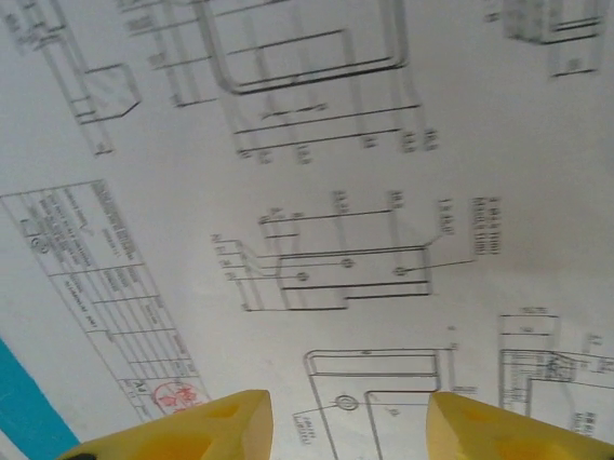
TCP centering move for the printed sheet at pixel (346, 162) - 0.0 in to the left / 1.9 in up.
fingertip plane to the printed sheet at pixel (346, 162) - 1.2 in.
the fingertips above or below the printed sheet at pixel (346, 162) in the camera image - Below.
